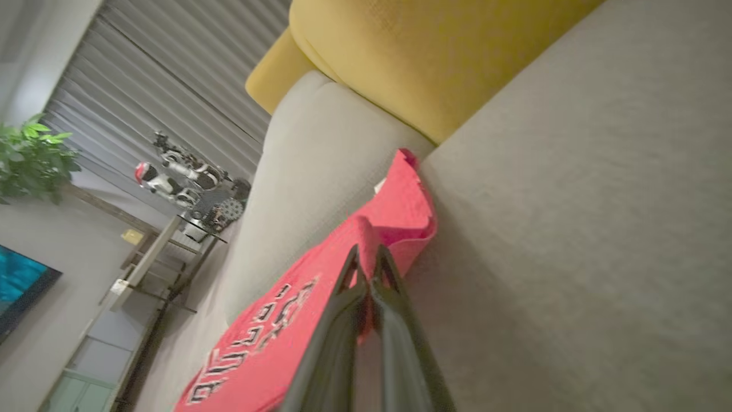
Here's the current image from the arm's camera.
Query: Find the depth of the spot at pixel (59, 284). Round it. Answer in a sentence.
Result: The spot at pixel (59, 284) appears at a camera distance of 2.2 meters.
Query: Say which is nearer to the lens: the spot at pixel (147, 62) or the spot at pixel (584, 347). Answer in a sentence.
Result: Of the spot at pixel (584, 347) and the spot at pixel (147, 62), the one nearer the lens is the spot at pixel (584, 347).
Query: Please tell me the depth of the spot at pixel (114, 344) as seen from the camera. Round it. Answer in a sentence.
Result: The image puts the spot at pixel (114, 344) at a depth of 1.9 meters.
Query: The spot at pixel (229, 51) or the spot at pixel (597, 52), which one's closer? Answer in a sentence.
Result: Comparing the spot at pixel (597, 52) with the spot at pixel (229, 51), the nearer to the camera is the spot at pixel (597, 52).
